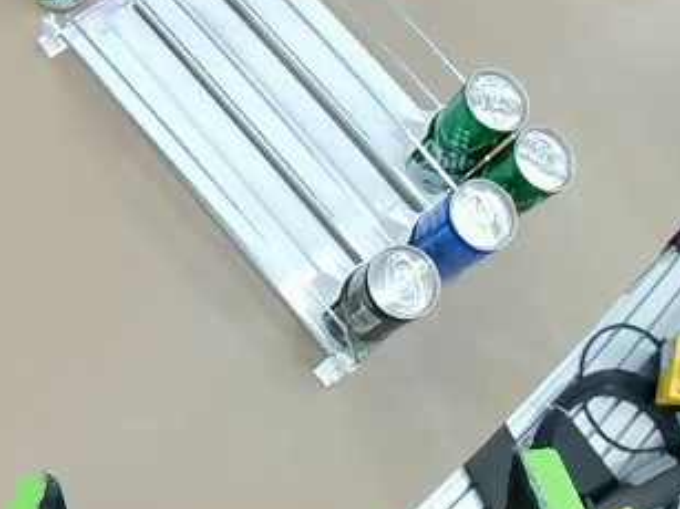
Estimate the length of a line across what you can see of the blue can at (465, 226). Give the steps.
Physical size ~ 4.7 cm
Opposite edges: (445, 199), (486, 254)
Size in the image = sqrt((486 - 445)**2 + (254 - 199)**2) = 69 px
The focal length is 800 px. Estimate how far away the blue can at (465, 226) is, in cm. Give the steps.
Depth = focal length * physical size / size in the image = 800 * 4.7 / 69 = 54.5 cm
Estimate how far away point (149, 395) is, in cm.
60.9
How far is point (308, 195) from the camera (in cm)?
66.6
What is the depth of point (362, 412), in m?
0.633
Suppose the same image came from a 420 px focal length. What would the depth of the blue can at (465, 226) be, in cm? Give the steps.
Depth = focal length * physical size / size in the image = 420 * 4.7 / 69 = 28.6 cm
